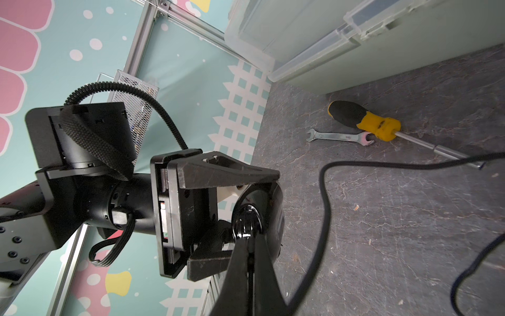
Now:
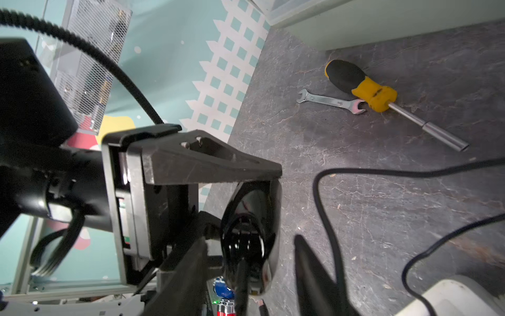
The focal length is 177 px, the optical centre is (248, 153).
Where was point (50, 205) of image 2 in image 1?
moved
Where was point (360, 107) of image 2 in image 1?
[368, 138]
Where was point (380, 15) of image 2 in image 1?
[367, 63]
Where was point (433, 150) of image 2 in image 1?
[452, 171]
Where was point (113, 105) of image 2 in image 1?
[140, 162]
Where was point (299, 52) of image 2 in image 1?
[301, 98]
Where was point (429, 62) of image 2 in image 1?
[422, 92]
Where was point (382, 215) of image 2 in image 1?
[419, 246]
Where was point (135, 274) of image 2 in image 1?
moved
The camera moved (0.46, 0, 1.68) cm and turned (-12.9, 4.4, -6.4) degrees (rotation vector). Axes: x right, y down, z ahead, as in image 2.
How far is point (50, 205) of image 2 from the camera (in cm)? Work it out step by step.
In image 1: it moved, so can't triangulate
Depth ≈ 12.2 cm
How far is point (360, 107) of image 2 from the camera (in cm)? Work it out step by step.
In image 1: (368, 138)
Lens distortion: small
Corrected for the turn = (368, 138) rotated by (12.9, -4.4, 6.4) degrees = (356, 111)
Parallax in x = 356 - 360 = -4 px, too small to triangulate
Depth ≈ 23.6 cm
